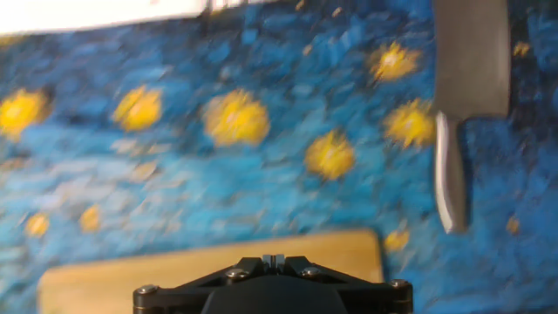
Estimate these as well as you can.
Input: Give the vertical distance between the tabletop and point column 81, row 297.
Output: 1.5 cm
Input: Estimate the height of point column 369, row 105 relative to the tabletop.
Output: 0.0 cm
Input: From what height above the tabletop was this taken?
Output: 41.5 cm
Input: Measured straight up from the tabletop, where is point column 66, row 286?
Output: 1.5 cm
